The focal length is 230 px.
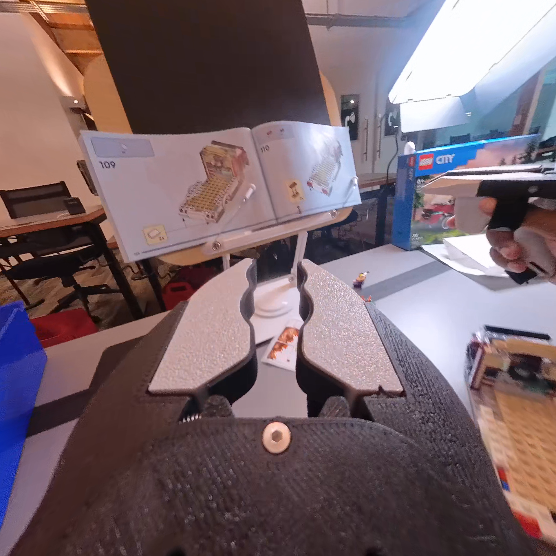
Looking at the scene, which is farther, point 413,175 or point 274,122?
point 413,175

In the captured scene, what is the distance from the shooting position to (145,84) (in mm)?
260

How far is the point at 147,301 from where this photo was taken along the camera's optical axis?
212.3cm

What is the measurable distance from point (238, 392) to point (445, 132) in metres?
0.78

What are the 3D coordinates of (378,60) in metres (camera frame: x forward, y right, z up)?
(4.337, 1.860, 4.046)

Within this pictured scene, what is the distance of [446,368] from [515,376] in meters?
0.07

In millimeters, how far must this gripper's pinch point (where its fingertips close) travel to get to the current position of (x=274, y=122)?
279

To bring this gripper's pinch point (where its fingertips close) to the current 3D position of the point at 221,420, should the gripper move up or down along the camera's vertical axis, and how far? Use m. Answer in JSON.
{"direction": "down", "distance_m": 0.041}

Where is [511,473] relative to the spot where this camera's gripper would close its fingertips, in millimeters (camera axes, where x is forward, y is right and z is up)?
(24, 169, -150)

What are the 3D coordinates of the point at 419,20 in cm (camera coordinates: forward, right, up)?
(408.3, 247.6, 449.9)

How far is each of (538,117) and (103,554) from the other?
6969mm

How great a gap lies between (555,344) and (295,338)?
321 mm

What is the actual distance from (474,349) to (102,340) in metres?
0.55

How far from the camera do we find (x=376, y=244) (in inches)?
92.82

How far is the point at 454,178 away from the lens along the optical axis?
0.770ft

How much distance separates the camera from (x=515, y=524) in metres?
0.04

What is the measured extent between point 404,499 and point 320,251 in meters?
2.52

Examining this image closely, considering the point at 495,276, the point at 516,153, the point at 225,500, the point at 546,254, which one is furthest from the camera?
the point at 516,153

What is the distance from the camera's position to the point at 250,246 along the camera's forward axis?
325 mm

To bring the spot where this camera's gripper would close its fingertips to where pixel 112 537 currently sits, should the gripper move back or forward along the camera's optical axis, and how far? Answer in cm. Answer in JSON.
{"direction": "back", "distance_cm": 10.7}

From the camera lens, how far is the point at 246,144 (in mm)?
301

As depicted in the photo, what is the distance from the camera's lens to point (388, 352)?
73mm

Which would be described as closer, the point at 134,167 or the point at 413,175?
the point at 134,167

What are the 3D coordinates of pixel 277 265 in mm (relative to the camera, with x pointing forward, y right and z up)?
(2117, -1, 109)

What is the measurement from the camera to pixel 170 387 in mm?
63

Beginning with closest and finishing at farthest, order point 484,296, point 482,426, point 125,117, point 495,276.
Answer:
point 482,426, point 125,117, point 484,296, point 495,276

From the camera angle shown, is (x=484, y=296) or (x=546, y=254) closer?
(x=546, y=254)
